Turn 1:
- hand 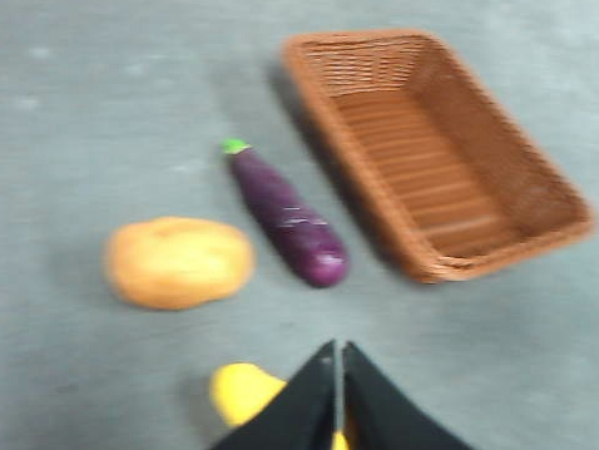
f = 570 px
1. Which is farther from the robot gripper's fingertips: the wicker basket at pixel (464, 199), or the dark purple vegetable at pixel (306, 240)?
wicker basket
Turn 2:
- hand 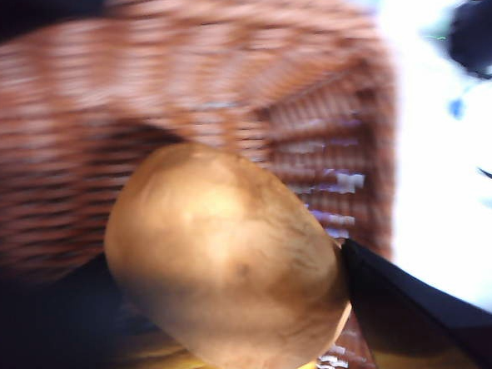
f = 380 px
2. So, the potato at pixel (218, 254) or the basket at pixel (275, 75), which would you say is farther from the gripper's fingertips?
basket
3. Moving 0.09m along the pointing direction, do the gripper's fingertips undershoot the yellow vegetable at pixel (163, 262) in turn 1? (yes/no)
Yes
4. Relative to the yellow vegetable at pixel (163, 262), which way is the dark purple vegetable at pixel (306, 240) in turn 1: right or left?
right
